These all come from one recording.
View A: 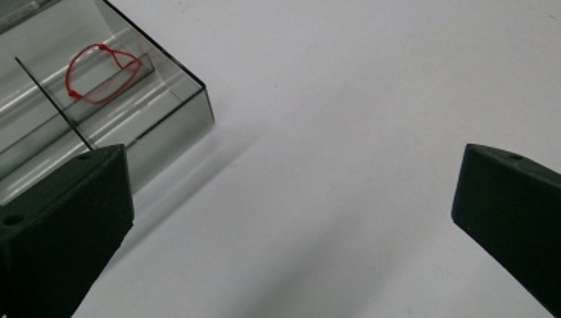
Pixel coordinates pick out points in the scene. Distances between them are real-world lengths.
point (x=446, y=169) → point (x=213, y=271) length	5.6 in
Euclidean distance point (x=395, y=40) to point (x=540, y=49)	3.9 in
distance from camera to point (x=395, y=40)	9.3 in
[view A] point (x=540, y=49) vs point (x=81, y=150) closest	point (x=81, y=150)
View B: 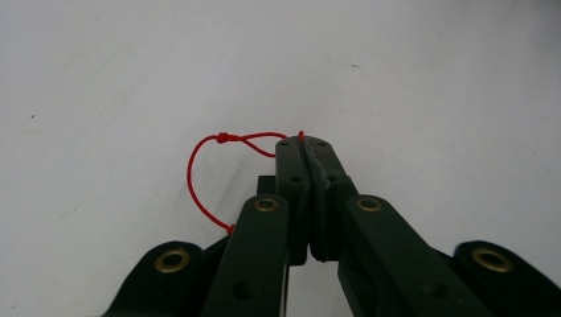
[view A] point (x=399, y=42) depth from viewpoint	9.3 in
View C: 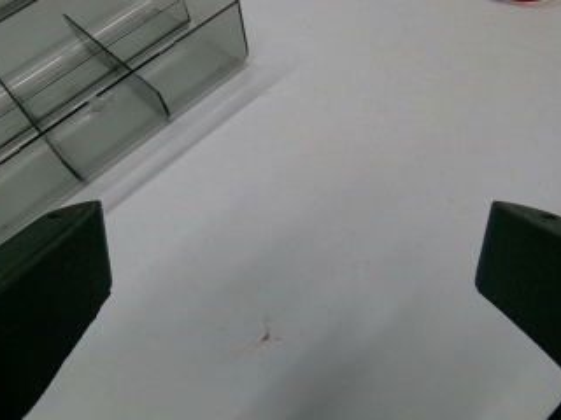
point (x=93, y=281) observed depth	3.3 in
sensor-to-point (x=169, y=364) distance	6.2 in
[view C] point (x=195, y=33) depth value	7.7 in
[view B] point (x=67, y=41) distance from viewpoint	7.8 in
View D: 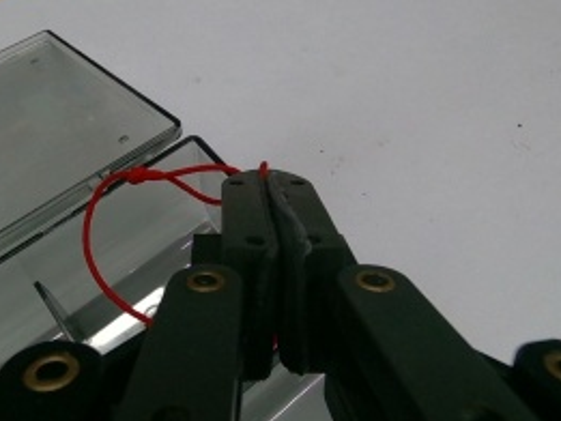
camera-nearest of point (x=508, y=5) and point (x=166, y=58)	point (x=166, y=58)
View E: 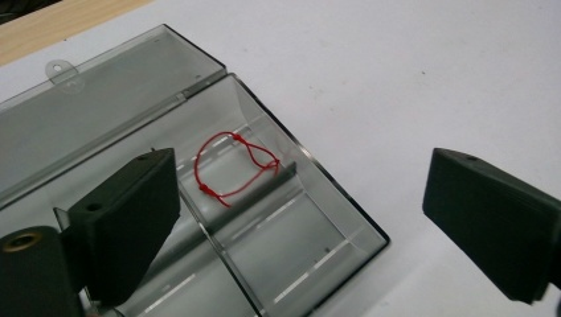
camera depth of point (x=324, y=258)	6.3 in
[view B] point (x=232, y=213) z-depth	5.4 in
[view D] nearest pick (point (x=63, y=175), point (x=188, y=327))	point (x=188, y=327)
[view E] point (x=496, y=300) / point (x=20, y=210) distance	9.9 in
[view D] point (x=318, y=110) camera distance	8.1 in
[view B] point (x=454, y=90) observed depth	6.3 in
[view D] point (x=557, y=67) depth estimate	9.0 in
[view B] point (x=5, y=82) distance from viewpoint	7.3 in
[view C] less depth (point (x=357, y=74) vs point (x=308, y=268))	point (x=308, y=268)
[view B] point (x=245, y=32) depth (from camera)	7.5 in
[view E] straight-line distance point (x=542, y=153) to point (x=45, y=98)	14.2 in
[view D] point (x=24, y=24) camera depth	8.8 in
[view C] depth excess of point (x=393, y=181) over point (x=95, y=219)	4.1 in
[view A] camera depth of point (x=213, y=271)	6.7 in
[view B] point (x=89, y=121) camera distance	6.6 in
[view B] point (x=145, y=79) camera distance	7.0 in
